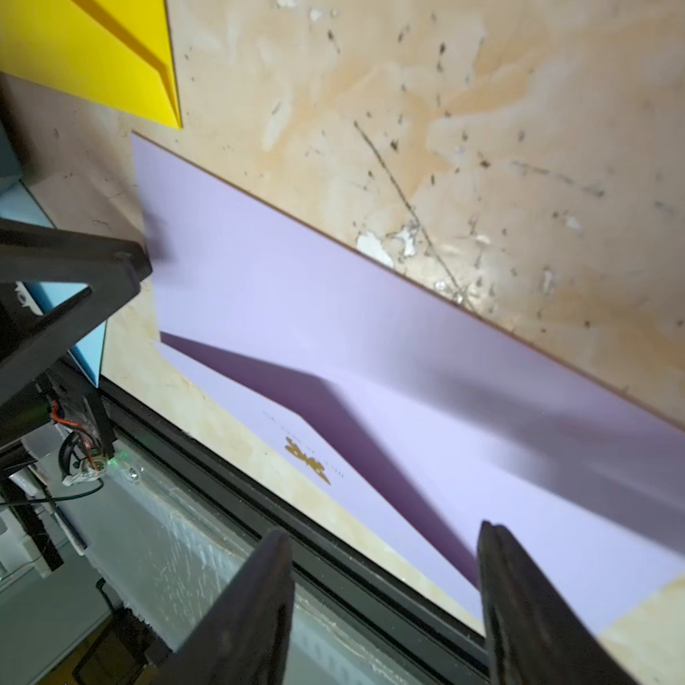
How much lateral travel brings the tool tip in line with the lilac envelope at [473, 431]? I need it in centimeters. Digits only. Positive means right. 2.6
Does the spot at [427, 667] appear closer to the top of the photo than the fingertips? no
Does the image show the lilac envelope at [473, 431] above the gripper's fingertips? yes
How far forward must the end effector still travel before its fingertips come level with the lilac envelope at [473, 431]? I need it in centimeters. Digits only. 2.9
